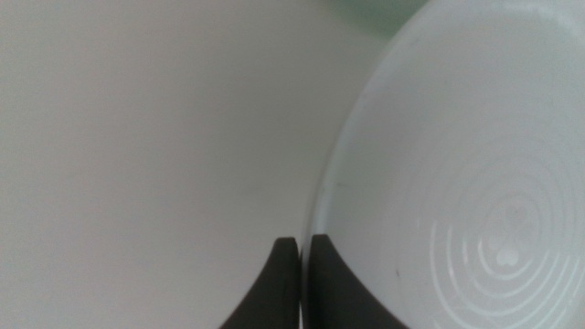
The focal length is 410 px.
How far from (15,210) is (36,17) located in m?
0.087

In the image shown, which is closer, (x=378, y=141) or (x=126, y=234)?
(x=378, y=141)

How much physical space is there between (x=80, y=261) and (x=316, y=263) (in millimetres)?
145

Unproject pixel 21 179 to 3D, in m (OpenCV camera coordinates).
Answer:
(-0.125, 0.006, 0.188)

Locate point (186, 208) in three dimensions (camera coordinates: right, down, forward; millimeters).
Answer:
(-55, 21, 206)

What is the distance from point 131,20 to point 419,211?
15.7 cm

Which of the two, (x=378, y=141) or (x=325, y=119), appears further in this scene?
(x=325, y=119)

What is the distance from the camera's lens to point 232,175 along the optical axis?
0.211 metres

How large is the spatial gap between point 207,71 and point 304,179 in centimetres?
7.4

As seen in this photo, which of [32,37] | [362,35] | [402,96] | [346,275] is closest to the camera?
[346,275]

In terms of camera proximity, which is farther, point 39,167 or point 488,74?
point 39,167

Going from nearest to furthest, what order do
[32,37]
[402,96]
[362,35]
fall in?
[402,96] < [32,37] < [362,35]

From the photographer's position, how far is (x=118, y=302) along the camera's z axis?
0.654 ft

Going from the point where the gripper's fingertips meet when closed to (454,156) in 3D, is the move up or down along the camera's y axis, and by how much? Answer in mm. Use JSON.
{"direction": "up", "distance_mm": 32}

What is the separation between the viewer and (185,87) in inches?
7.99

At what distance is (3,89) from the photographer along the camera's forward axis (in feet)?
0.604

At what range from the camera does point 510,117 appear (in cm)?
13.0

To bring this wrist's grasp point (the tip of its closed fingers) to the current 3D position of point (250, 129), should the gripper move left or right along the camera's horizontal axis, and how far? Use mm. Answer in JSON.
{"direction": "left", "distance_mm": 27}

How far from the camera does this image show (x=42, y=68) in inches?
7.38

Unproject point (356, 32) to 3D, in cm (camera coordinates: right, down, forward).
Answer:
(3.2, -7.2, 22.3)

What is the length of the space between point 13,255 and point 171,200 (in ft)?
0.239

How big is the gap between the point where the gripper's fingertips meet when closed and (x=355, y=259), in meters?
0.014

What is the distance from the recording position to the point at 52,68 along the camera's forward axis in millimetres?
188

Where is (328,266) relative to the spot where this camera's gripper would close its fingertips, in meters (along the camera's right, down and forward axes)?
(0.004, -0.005, -0.022)

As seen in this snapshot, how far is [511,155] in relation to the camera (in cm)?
13.2

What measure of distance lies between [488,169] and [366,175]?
4.0 cm

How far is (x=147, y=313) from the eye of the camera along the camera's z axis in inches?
8.02
